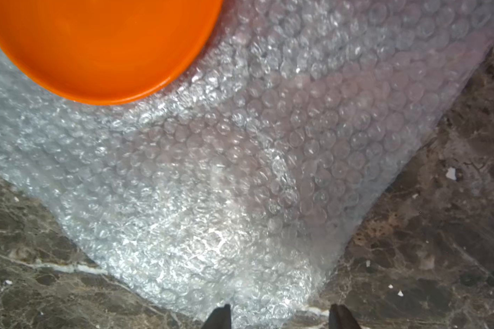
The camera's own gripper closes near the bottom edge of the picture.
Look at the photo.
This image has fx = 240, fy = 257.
Hey, is the orange plate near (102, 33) within 12 centimeters of your fingertips right now?
Options: No | Yes
=> No
How close are the fingertips to the bubble wrap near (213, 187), distance-wise?
Options: 33.3 centimeters | 21.4 centimeters | 8.8 centimeters | 13.7 centimeters
=> 8.8 centimeters
